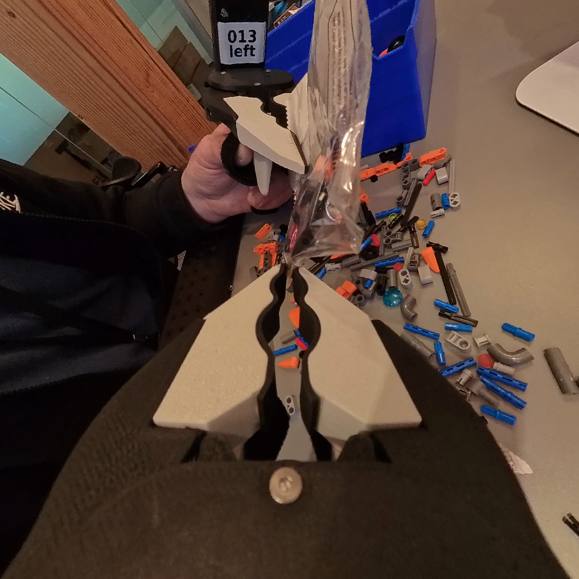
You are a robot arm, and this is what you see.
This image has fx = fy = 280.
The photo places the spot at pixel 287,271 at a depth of 13 cm.
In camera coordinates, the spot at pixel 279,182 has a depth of 27 cm.
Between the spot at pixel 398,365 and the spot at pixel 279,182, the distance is 23 cm.
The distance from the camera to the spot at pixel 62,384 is 25 cm.
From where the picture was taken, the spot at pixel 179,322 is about 34 cm away.
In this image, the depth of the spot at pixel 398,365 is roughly 8 cm.
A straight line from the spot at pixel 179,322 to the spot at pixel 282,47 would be 43 cm long.
